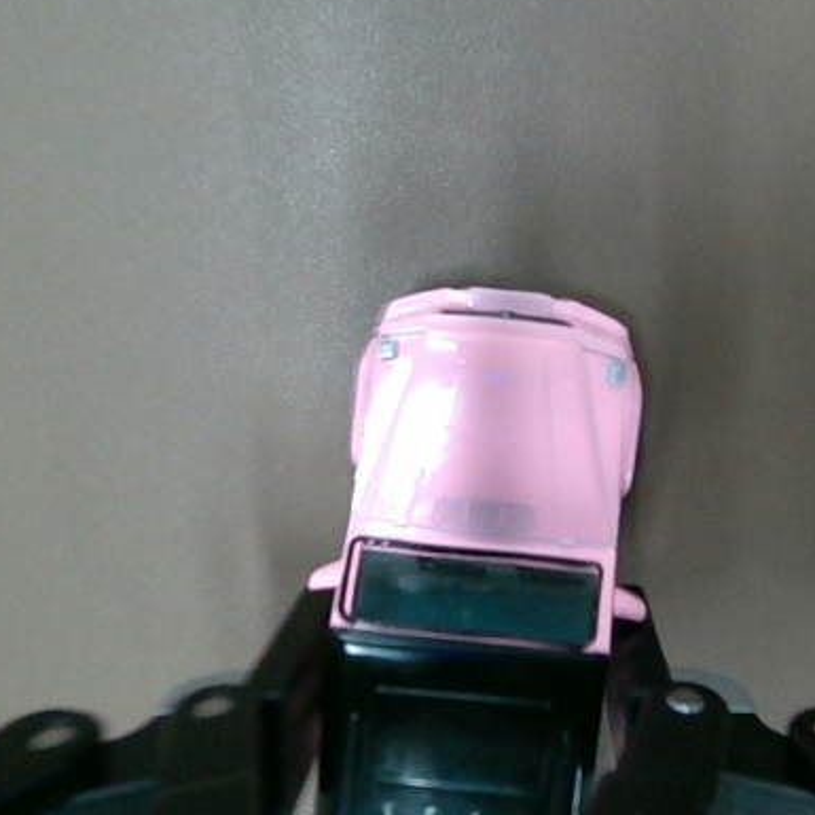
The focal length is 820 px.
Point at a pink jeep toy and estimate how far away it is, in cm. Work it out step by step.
Location: (500, 396)
Endpoints: (472, 639), (506, 291)
Size in pixels = sqrt((506 - 472)**2 + (639 - 291)**2) = 350 px
Real size ~ 6.1 cm
Distance from the camera = focal length * real size / size in pixels = 820 * 6.1 / 350 = 14.3 cm
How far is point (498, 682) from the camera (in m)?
0.127
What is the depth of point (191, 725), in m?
0.110
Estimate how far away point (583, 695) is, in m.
0.128
